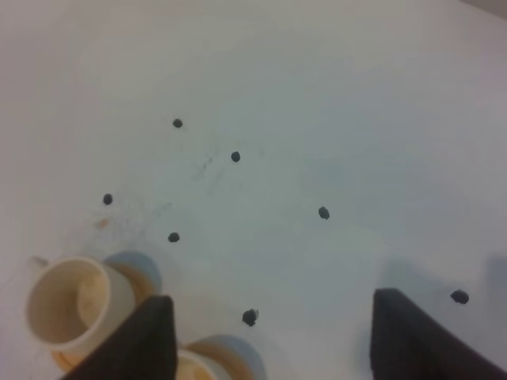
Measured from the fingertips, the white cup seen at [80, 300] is 0.233 meters away.
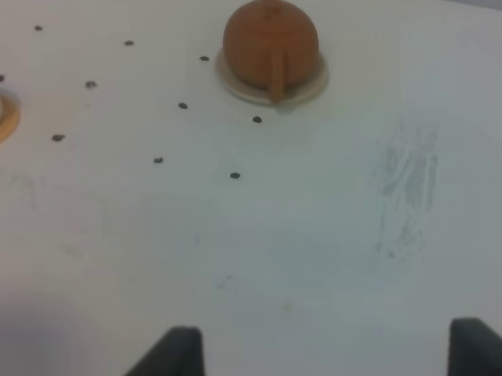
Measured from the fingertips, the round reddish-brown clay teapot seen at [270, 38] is 0.420 meters away.
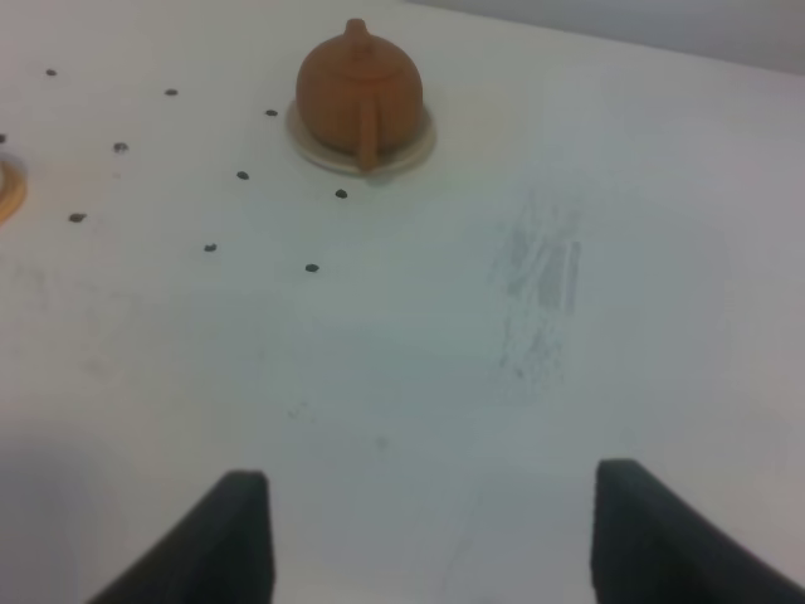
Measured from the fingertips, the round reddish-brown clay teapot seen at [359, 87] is 0.420 meters away.
